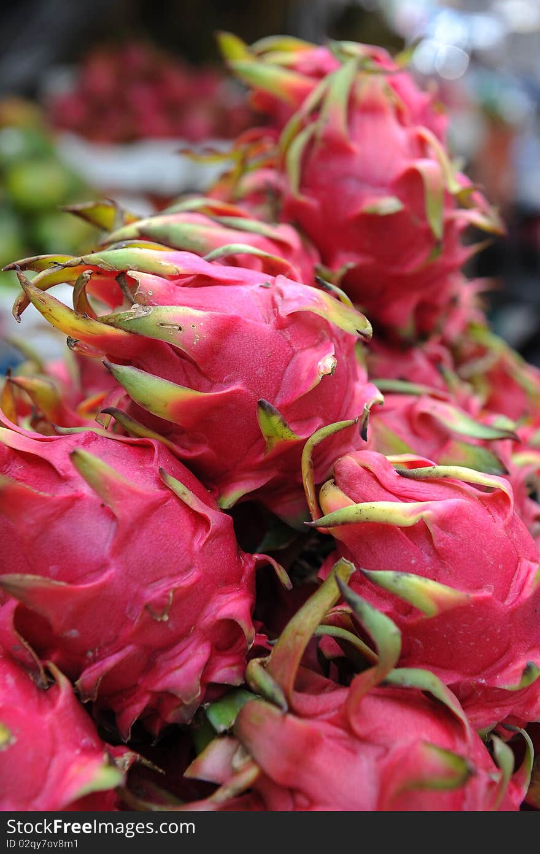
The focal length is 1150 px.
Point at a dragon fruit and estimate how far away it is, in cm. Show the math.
Pixel: (219, 363)
Edges: (37, 261), (361, 442)
Size in pixels = sqrt((361 - 37)**2 + (442 - 261)**2) = 371 px
Physical size ~ 13.5 cm
Depth = focal length * physical size / size in pixels = 1150 * 13.5 / 371 = 41.8 cm
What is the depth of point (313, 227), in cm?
47.9
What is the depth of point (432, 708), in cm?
40.5
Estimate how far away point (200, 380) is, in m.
0.415
